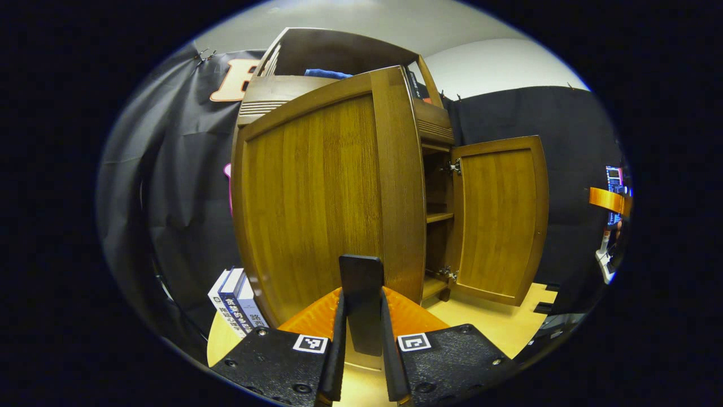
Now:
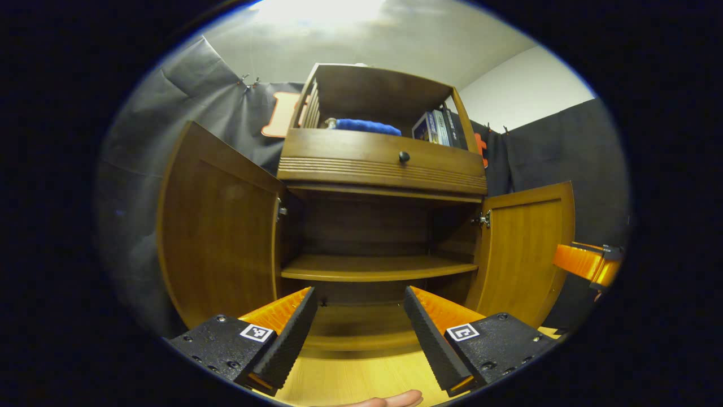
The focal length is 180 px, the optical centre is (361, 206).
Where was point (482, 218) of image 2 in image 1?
[452, 166]
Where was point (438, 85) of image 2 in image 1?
[404, 51]
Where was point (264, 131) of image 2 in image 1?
[213, 97]
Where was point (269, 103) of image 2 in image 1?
[221, 70]
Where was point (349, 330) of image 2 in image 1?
hidden
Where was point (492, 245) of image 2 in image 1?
[465, 192]
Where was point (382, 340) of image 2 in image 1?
hidden
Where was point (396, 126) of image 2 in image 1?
hidden
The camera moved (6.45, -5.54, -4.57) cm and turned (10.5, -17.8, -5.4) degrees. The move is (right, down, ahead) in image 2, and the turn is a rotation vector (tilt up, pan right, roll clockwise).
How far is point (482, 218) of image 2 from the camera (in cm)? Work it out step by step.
Match in image 1: (452, 166)
Lens distortion: too large to triangulate
Estimated depth ~ 41.3 cm
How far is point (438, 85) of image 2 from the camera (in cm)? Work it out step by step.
Match in image 1: (404, 51)
Lens distortion: too large to triangulate
Estimated depth ~ 52.7 cm
